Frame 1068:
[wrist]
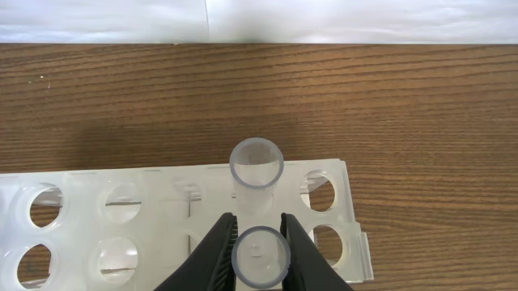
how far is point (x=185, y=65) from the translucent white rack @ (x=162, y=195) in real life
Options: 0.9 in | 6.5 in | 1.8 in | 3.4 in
6.5 in

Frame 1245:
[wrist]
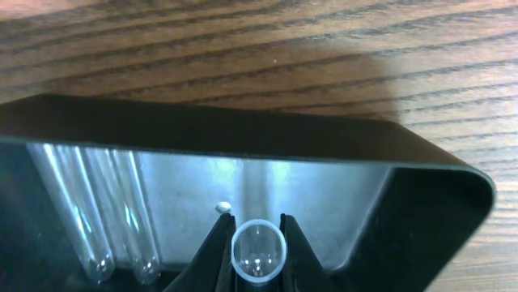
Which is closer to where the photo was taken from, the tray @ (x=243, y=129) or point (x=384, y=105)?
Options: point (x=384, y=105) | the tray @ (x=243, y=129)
the tray @ (x=243, y=129)

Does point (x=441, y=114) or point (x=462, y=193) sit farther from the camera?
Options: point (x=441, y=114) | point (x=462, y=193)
point (x=441, y=114)

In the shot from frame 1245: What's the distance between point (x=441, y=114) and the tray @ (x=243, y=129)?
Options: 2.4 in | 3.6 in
3.6 in

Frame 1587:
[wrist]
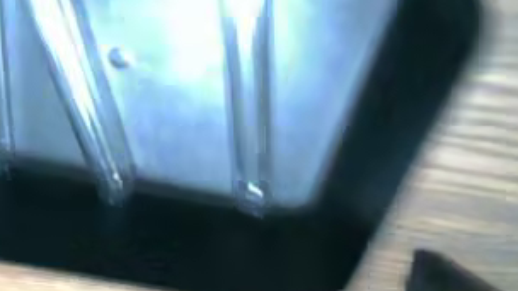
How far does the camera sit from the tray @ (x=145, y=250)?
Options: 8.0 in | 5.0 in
8.0 in

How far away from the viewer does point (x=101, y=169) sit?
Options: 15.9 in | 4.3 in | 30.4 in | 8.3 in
8.3 in

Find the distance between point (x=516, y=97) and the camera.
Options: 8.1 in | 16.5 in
8.1 in

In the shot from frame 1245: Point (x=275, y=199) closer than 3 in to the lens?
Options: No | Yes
No

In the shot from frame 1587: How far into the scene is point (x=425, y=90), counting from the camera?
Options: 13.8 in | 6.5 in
6.5 in

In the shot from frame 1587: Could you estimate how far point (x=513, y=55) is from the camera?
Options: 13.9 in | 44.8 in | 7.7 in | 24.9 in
7.7 in

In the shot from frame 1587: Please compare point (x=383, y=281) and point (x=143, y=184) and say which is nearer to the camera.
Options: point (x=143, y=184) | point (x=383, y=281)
point (x=143, y=184)

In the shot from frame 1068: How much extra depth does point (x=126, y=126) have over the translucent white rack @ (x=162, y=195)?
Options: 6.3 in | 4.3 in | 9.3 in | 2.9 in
4.3 in

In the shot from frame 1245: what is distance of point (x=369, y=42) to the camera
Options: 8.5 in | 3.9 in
3.9 in

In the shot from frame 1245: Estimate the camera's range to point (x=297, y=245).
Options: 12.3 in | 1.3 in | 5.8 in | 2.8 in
2.8 in

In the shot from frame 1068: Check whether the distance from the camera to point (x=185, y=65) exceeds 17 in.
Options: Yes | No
No

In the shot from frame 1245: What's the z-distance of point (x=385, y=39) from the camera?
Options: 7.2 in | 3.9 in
3.9 in

